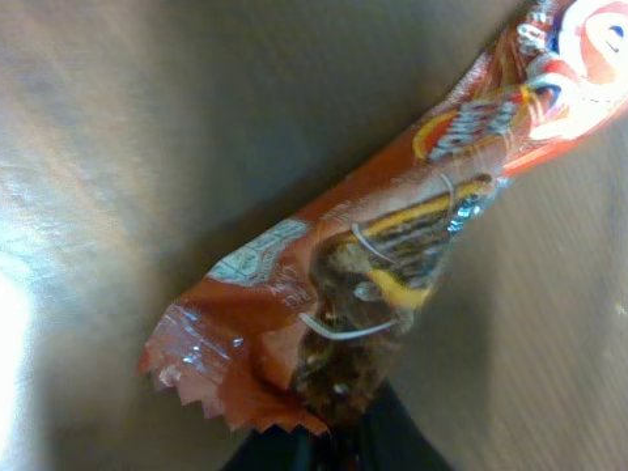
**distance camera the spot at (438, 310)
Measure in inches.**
I'd estimate 4.7 inches.

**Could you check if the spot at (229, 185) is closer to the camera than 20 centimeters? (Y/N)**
Y

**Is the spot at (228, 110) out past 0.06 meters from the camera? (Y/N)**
Y

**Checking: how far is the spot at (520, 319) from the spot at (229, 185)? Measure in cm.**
Around 10.3 centimeters, point to point.

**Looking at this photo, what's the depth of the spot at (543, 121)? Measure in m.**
About 0.113 meters.

